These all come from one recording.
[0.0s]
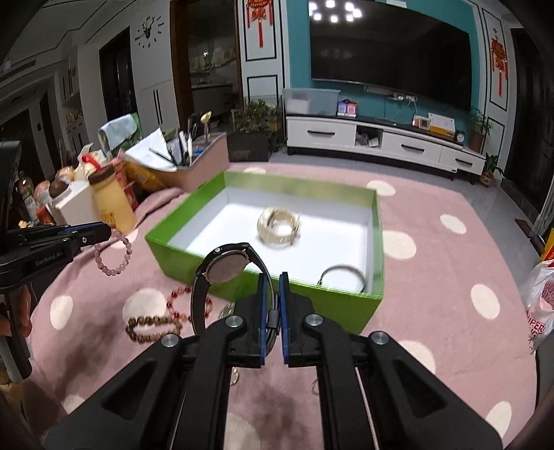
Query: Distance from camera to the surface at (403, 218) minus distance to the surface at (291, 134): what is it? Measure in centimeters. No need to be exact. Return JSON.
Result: {"value_cm": -140}
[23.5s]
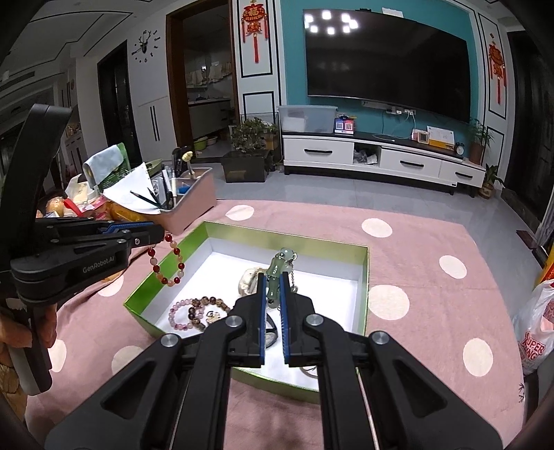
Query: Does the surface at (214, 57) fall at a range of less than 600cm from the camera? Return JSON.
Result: {"value": true}
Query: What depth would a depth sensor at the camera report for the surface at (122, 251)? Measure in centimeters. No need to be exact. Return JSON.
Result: {"value_cm": 11}
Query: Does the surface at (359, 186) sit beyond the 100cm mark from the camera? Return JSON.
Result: {"value": true}
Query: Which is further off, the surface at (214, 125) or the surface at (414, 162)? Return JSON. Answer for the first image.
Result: {"value": "surface at (214, 125)"}
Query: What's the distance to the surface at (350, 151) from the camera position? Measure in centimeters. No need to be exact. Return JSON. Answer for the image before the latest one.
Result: {"value_cm": 171}
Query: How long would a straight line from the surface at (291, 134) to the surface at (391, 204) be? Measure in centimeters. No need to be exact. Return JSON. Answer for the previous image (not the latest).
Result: {"value_cm": 155}
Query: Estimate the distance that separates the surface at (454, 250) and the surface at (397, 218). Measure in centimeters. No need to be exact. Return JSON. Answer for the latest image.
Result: {"value_cm": 17}
